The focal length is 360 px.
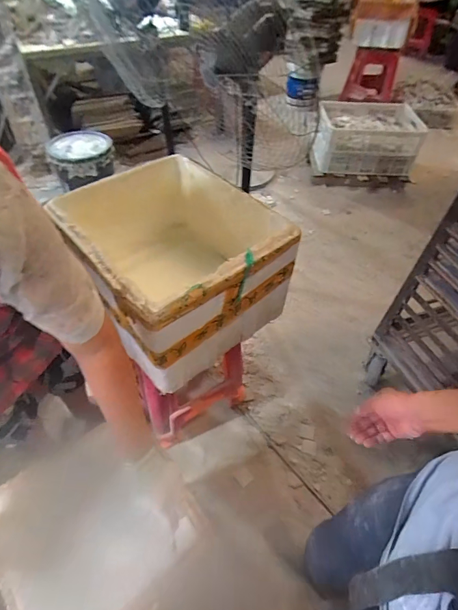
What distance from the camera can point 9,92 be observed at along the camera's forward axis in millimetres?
1996

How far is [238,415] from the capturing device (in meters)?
1.29

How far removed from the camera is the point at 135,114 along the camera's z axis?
8.484 feet

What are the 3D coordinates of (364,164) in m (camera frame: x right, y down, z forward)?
(0.784, -0.810, 2.105)

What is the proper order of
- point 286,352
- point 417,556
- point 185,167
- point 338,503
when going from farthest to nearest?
point 286,352, point 338,503, point 185,167, point 417,556

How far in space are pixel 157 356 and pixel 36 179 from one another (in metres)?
2.21

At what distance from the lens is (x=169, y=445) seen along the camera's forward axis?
118.9cm

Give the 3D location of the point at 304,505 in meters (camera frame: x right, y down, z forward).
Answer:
(0.233, 0.617, 1.121)

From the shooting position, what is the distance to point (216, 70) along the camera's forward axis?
101.6 cm

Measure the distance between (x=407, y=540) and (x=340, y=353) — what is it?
1160 millimetres

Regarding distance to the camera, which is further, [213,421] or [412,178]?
[412,178]

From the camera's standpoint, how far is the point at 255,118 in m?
1.12

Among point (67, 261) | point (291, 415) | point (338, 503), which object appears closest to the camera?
point (67, 261)

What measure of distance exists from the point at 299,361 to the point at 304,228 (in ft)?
2.74

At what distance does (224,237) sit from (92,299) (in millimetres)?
530

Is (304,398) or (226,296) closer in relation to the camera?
(226,296)

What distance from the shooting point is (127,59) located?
4.914 ft

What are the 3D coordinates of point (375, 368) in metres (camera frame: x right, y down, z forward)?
(0.532, 0.231, 1.329)

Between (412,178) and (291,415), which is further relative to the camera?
(412,178)

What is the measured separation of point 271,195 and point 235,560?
179.7 centimetres

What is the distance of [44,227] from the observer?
1.421 feet

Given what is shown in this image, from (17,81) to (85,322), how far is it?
84.79 inches

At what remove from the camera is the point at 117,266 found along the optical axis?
1055 millimetres
